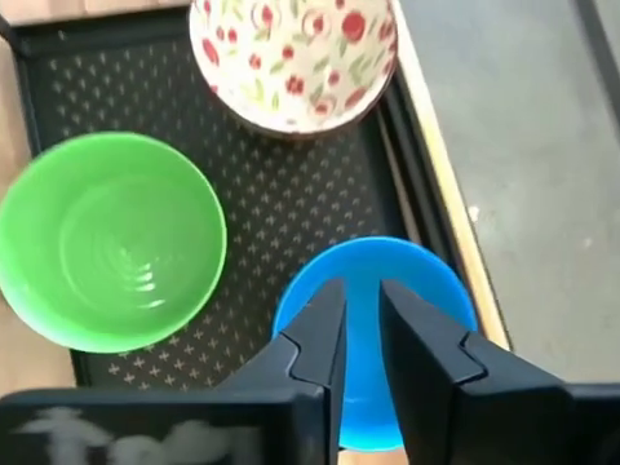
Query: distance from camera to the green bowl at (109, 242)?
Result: 27.6 centimetres.
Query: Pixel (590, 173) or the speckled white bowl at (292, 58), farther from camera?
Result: Pixel (590, 173).
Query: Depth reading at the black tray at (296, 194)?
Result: 30.1 centimetres.
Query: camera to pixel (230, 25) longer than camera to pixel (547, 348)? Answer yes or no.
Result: No.
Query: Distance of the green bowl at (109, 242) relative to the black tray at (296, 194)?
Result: 12.6 centimetres.
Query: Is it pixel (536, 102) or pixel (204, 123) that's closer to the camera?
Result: Pixel (204, 123).
